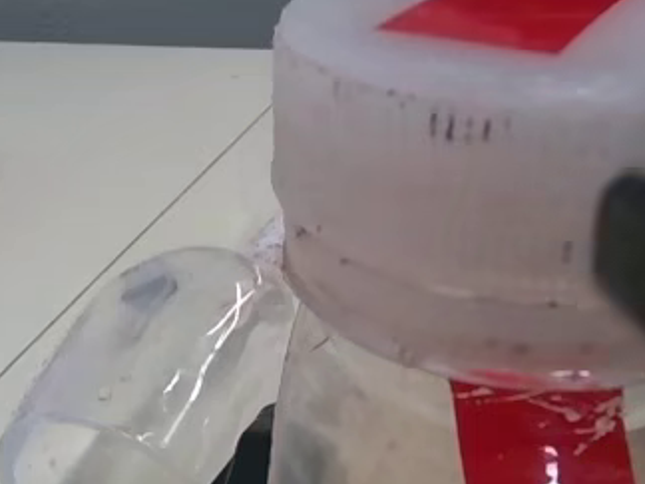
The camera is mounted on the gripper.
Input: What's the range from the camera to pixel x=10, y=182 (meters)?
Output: 0.470
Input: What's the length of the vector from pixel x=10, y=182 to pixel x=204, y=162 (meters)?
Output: 0.107
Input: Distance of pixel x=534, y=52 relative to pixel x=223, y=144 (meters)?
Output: 0.439
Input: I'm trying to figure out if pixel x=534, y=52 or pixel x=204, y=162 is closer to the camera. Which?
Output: pixel x=534, y=52
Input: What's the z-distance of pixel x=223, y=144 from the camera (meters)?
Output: 0.492
